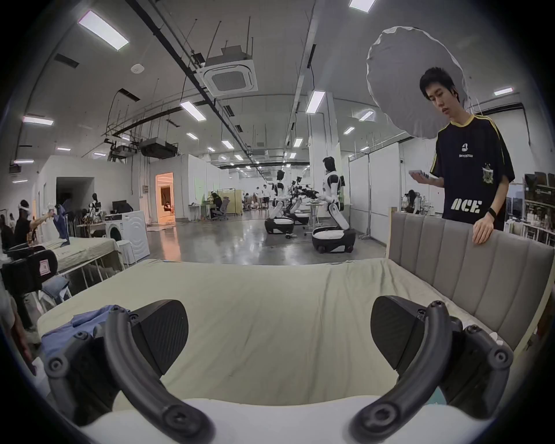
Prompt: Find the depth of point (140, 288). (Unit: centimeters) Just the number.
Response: 66.8

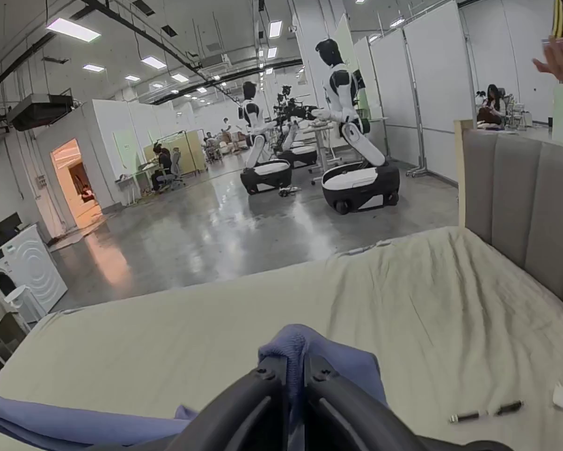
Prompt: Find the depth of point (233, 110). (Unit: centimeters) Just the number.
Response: 710.1

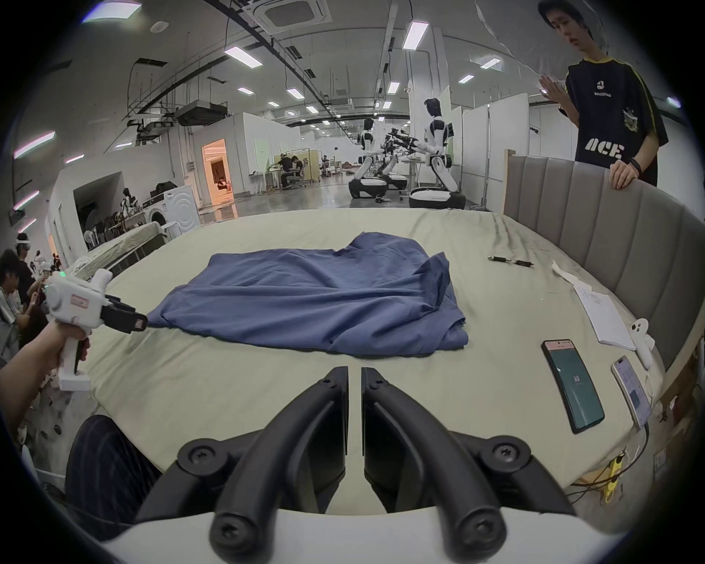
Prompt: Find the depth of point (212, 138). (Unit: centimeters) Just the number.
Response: 508.3

